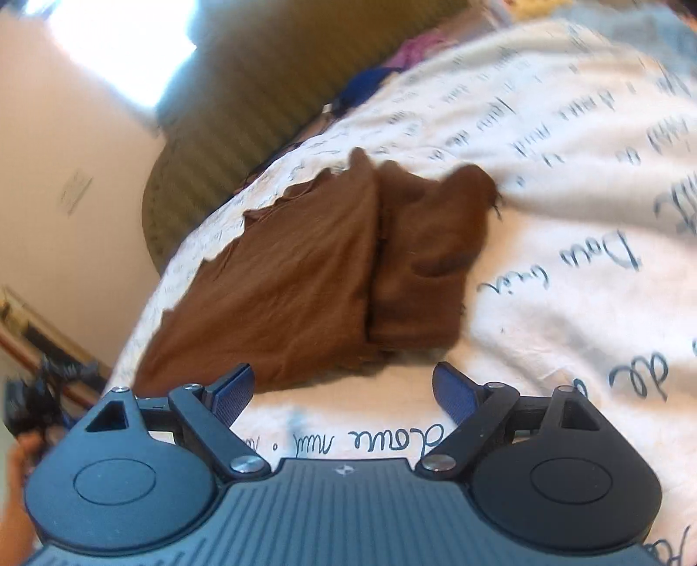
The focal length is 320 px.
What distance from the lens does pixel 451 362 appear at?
0.466 ft

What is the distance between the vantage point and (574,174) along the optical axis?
12.9 centimetres

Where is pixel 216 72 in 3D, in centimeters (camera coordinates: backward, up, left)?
(-92.9, 80.7, 47.1)

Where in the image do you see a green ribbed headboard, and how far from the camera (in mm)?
[244, 109], 1023 mm

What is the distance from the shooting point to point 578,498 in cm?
3.9

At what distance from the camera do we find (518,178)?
0.165m

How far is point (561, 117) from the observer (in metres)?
0.161

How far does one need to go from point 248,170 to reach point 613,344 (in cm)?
121.0

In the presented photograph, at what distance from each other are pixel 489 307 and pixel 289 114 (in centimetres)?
121.6

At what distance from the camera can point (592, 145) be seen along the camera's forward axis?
128 millimetres

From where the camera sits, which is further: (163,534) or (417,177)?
(417,177)

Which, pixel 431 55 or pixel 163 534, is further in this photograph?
pixel 431 55

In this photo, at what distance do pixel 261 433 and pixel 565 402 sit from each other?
0.173 metres

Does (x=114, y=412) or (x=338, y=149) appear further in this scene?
(x=338, y=149)

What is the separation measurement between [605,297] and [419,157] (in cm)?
23.3

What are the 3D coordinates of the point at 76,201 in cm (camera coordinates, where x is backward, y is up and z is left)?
(-87.6, 33.7, 100.2)

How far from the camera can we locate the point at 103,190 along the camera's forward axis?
916 millimetres

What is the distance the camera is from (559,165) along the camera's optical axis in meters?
0.141
